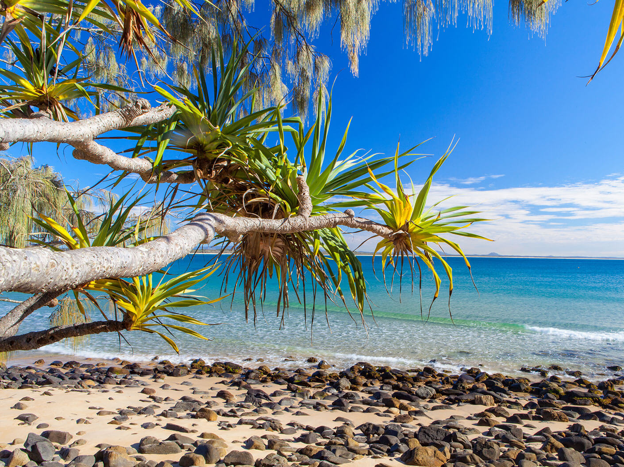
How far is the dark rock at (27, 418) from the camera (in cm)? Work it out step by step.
Opposite edges: (14, 418), (38, 417)
Real size: about 24.2 cm
Size in pixels = sqrt((38 - 14)^2 + (418 - 417)^2) = 24 px
Focal length: about 400 px
Distance = focal length * real size / size in pixels = 400 * 24.2 / 24 = 403.3 cm
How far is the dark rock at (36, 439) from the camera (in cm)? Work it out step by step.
Opposite edges: (24, 446), (46, 438)
Real size: about 19.8 cm
Size in pixels = sqrt((46 - 24)^2 + (446 - 438)^2) = 23 px
Distance = focal length * real size / size in pixels = 400 * 19.8 / 23 = 344.3 cm
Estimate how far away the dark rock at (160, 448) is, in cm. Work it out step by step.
Opposite edges: (138, 448), (181, 448)
Real size: about 35.1 cm
Size in pixels = 181 - 138 = 43 px
Distance = focal length * real size / size in pixels = 400 * 35.1 / 43 = 326.5 cm
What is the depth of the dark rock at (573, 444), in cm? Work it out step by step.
Opposite edges: (558, 439), (591, 446)
Real size: about 33.4 cm
Size in pixels = sqrt((591 - 558)^2 + (446 - 439)^2) = 34 px
Distance = focal length * real size / size in pixels = 400 * 33.4 / 34 = 392.9 cm
